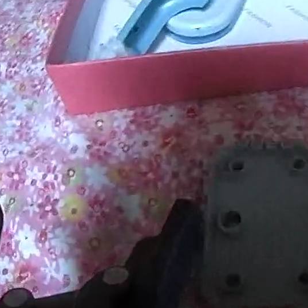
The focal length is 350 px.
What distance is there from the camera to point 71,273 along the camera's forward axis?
0.129 m

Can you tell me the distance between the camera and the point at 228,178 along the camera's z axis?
13.1cm

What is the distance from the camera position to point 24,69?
208mm

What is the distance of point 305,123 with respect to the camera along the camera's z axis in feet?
0.463

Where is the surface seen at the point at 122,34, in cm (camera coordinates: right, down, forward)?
(-1.7, -5.6, 16.4)

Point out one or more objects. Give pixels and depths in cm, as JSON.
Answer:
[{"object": "pink tray", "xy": [293, 72], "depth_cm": 14.2}, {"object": "grey flat plastic plate", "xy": [267, 224], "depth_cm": 11.6}]

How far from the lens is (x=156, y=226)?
0.436 ft

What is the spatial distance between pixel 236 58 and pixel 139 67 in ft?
0.134

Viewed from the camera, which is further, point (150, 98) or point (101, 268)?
point (150, 98)

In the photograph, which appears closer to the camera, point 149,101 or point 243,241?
point 243,241

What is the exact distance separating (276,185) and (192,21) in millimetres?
100

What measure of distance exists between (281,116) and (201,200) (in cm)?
5.2

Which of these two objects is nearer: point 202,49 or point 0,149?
point 202,49

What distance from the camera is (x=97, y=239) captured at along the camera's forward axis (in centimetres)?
13.5

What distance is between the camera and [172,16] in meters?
0.178

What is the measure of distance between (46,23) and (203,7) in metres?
0.117

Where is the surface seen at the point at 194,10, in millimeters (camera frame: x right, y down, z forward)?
(19, -77, 177)

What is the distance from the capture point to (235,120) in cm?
15.1
